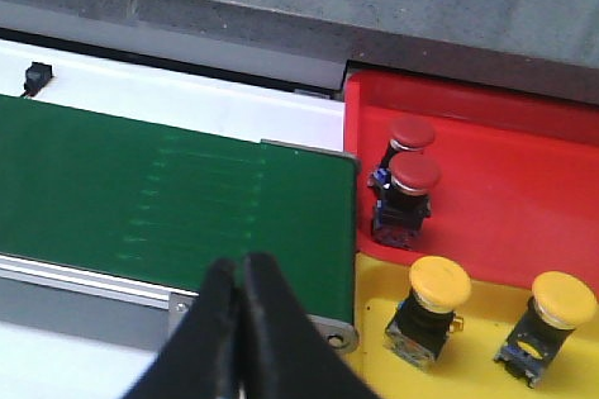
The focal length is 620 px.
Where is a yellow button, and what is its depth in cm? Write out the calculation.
Position in the image: (441, 285)
Endpoints: (422, 258), (455, 306)
Size in the image = sqrt((455 - 422)**2 + (306 - 258)**2) = 58 px
Actual size ~ 3.5 cm
Distance from the camera = focal length * actual size / size in the image = 620 * 3.5 / 58 = 37.4 cm
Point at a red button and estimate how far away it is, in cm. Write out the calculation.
Position in the image: (410, 131)
Endpoints: (388, 127), (434, 136)
Size in the image = sqrt((434 - 388)**2 + (136 - 127)**2) = 47 px
Actual size ~ 3.6 cm
Distance from the camera = focal length * actual size / size in the image = 620 * 3.6 / 47 = 47.5 cm
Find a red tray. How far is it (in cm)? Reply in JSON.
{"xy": [540, 193], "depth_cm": 57.2}
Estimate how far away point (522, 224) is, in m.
0.536
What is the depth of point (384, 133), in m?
0.616
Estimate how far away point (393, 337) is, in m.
0.422
